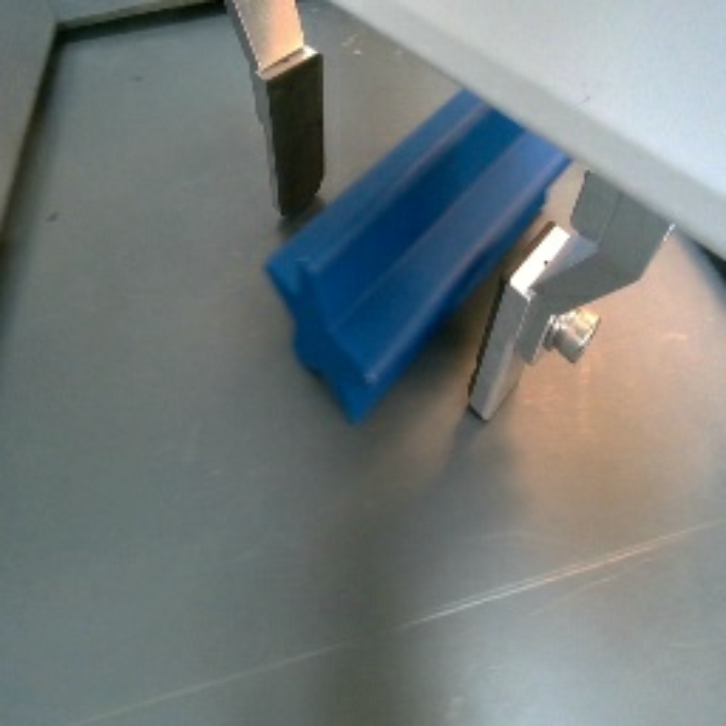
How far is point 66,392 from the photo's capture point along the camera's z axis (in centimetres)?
14.1

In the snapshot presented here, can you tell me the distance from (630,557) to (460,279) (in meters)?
0.069

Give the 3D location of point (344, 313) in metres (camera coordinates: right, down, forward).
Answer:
(-0.003, -0.010, 0.114)

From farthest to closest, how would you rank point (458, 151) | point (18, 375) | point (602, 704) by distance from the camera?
point (18, 375)
point (458, 151)
point (602, 704)

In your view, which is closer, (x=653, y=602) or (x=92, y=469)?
(x=653, y=602)

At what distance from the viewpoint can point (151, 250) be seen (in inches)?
6.58

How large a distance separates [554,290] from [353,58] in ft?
0.538

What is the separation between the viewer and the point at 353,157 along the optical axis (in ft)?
0.611

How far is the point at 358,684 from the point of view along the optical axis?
102 mm

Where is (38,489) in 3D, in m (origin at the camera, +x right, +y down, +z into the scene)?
(-0.091, 0.027, 0.127)

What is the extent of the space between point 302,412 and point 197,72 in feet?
0.531

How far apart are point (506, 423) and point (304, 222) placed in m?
0.093

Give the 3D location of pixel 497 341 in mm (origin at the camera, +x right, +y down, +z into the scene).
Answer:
(38, -5, 119)

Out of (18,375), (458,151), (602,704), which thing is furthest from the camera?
(18,375)

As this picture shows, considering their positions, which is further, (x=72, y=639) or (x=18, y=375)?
(x=18, y=375)

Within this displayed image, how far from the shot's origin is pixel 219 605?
0.111 meters

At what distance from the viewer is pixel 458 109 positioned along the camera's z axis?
149 millimetres

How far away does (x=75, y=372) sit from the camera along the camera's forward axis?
14.4 cm

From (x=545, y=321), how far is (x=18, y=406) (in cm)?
15.7

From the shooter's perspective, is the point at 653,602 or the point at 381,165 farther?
the point at 381,165

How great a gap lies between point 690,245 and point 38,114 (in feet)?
0.927

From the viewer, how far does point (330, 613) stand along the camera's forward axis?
10.9 cm

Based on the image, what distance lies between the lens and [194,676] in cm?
10.4
